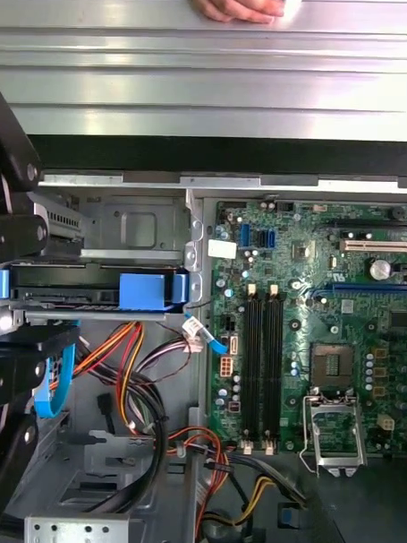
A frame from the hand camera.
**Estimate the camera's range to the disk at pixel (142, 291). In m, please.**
~0.205 m

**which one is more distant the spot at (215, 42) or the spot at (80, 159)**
the spot at (215, 42)

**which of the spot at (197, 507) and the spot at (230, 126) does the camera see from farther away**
the spot at (230, 126)

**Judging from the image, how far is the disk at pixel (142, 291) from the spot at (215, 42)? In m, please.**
~0.297 m

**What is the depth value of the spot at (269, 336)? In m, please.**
~0.339 m

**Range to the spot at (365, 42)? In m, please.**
~0.361 m

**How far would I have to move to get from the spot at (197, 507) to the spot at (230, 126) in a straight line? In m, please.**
~0.364 m

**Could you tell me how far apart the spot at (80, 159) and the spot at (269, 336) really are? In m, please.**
~0.233 m

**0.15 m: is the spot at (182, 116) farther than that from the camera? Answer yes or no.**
yes

